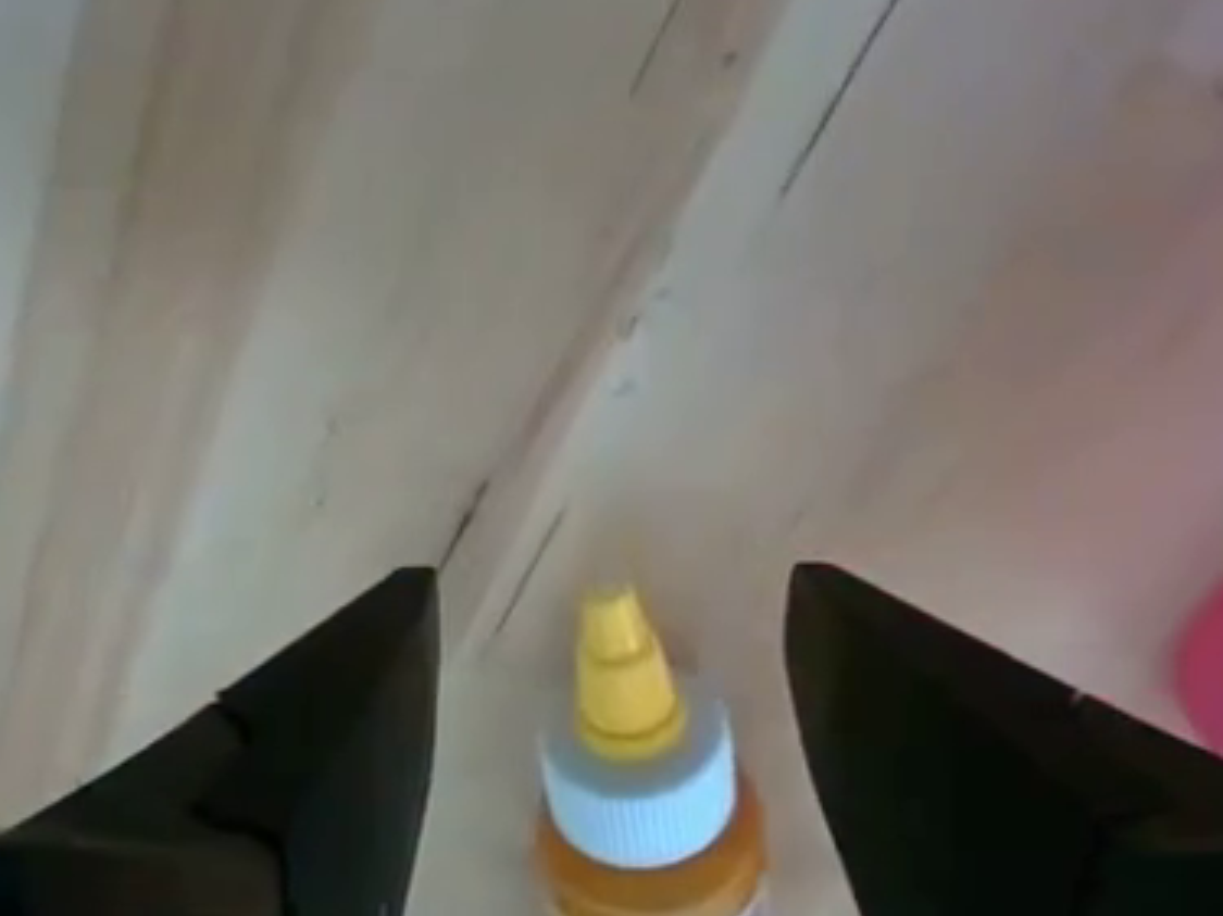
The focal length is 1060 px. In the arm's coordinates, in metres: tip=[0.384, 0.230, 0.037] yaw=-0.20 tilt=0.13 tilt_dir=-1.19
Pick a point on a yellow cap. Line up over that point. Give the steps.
Yellow cap: pixel (627, 689)
Spot straight below the gripper: (592, 436)
Error right in the image: about 0.003 m
Error up in the image: about -0.027 m
Image right, in the arm's axes = (cos(yaw), sin(yaw)) = (cos(-0.20), sin(-0.20)) = (0.980, -0.199)
Image up, in the arm's axes = (-sin(yaw), cos(yaw)) = (0.199, 0.980)
Move = error right * image right + error up * image up = 0.003 * (0.980, -0.199) + (-0.027) * (0.199, 0.980) = (-0.002, -0.027) m
Goal = tip + move = (0.384, 0.230) + (-0.002, -0.027) = (0.382, 0.203) m
Distance to move = sqrt((-0.002)^2 + (-0.027)^2) = 0.027 m
Lined up already (within 0.02 m)? 0.027 >= 0.02, so no
